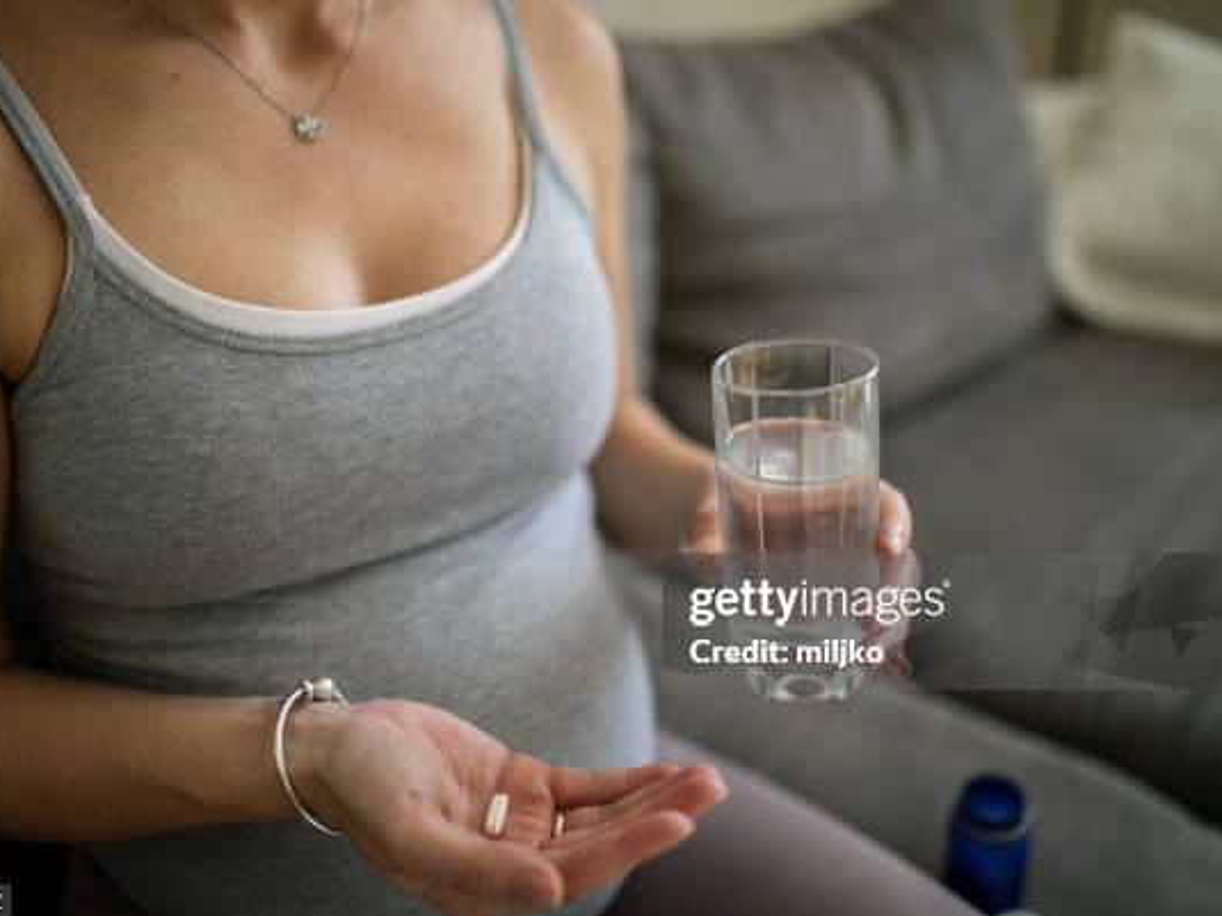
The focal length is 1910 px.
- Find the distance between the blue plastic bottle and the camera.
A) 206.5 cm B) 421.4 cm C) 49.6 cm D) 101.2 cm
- D) 101.2 cm
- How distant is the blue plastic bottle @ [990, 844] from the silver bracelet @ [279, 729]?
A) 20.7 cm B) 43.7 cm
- B) 43.7 cm
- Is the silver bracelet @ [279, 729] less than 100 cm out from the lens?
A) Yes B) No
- A) Yes
